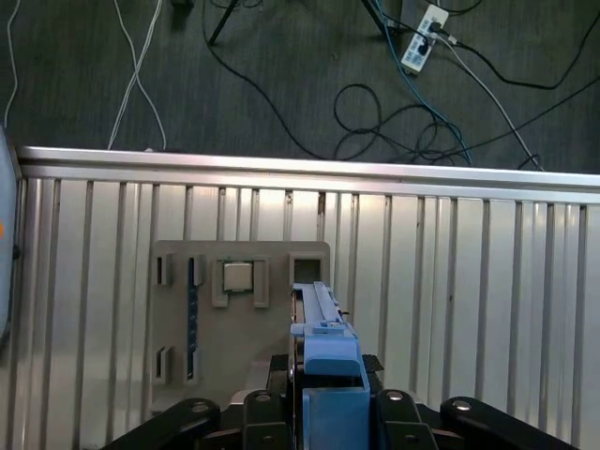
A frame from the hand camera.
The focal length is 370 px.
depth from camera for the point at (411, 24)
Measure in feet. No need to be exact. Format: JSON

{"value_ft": 4}

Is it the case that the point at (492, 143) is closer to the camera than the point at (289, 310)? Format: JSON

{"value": false}

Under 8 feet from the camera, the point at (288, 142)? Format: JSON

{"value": true}

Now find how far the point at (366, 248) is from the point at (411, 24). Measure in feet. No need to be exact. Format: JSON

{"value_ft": 4}

